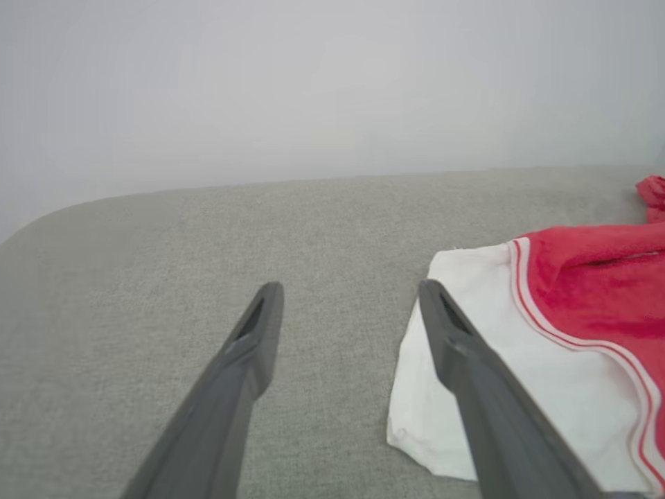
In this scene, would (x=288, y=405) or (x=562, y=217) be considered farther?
(x=562, y=217)

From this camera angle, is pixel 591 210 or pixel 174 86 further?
pixel 174 86

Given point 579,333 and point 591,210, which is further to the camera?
point 591,210

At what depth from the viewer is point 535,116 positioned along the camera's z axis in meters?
0.540

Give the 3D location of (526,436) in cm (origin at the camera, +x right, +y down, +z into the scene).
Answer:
(3.3, 3.2, 5.7)

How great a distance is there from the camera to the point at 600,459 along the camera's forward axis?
15.7 centimetres

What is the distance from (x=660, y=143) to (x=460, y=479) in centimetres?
81.5

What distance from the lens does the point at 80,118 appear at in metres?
0.448

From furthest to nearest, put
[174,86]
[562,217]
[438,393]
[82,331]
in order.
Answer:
[174,86] → [562,217] → [82,331] → [438,393]

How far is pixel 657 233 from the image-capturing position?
0.206 meters

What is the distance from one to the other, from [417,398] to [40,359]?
9.23 inches

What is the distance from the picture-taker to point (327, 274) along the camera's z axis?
0.857 ft

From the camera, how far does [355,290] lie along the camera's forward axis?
247 millimetres

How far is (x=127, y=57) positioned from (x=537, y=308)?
1.661 feet

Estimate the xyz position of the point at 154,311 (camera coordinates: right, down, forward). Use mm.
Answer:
(-123, 43, 246)

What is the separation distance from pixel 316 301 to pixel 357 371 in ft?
0.198

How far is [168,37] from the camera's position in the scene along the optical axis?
0.406 m

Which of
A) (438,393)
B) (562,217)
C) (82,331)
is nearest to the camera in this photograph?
(438,393)

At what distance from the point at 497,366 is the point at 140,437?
18.7cm

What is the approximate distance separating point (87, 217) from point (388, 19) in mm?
419

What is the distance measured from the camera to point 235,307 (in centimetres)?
24.2

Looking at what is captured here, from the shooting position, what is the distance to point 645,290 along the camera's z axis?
0.196 meters

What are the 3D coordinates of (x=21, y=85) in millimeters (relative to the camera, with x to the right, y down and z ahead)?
(-381, -200, 417)
